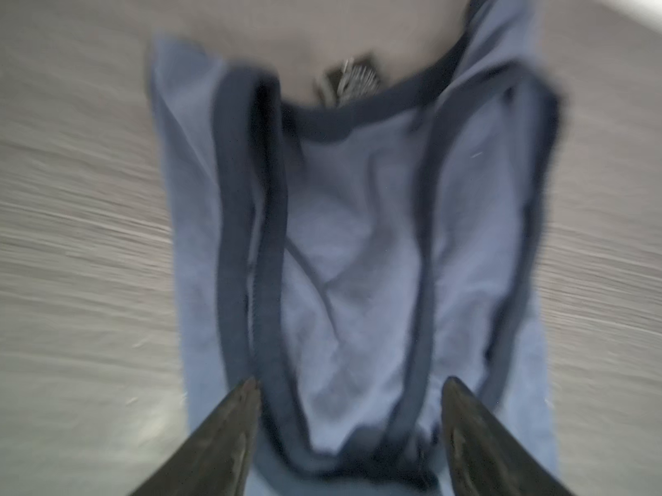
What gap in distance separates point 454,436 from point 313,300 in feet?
0.297

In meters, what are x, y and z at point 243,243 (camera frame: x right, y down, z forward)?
(-0.045, -0.003, 0.147)

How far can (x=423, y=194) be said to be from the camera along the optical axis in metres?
0.165

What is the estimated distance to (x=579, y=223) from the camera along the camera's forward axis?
0.615 ft

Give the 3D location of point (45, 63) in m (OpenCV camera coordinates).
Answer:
(-0.139, -0.084, 0.137)

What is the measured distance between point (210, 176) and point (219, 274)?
0.048 meters

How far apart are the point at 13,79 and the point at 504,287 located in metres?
0.285

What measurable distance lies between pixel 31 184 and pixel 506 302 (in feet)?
0.885

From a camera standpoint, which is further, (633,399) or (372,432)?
(633,399)

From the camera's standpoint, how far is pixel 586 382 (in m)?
0.196

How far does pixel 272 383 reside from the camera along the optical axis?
0.151 metres

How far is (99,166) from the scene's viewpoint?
0.471 feet

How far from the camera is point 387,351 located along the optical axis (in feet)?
0.527

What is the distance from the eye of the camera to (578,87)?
182mm

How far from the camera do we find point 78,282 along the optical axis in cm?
14.6

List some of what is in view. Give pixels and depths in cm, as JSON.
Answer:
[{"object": "dark-trimmed straps", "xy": [249, 241], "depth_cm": 14.9}]

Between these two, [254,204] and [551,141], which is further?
[551,141]

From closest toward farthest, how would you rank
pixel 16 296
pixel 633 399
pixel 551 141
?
pixel 16 296 < pixel 551 141 < pixel 633 399
